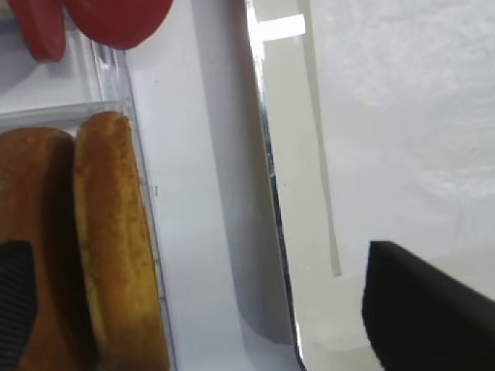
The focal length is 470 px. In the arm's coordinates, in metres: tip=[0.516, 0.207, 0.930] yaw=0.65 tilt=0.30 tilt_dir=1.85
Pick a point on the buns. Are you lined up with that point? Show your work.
Buns: at (115, 265)
Spot straight below the gripper: (174, 200)
Gap right in the picture ≈ -0.023 m
Gap up in the picture ≈ 0.003 m
Picture right, in the arm's axes = (cos(yaw), sin(yaw)) = (cos(0.65), sin(0.65)) = (0.796, 0.605)
Picture up, in the arm's axes = (-sin(yaw), cos(yaw)) = (-0.605, 0.796)
Move = gap right * picture right + gap up * picture up = -0.023 * (0.796, 0.605) + 0.003 * (-0.605, 0.796) = (-0.020, -0.012) m
Goal = tip + move = (0.516, 0.207) + (-0.020, -0.012) = (0.496, 0.195) m
Length of the move = sqrt((-0.020)^2 + (-0.012)^2) = 0.023 m
Lined up (within 0.02 m)? 0.023 >= 0.02, so no
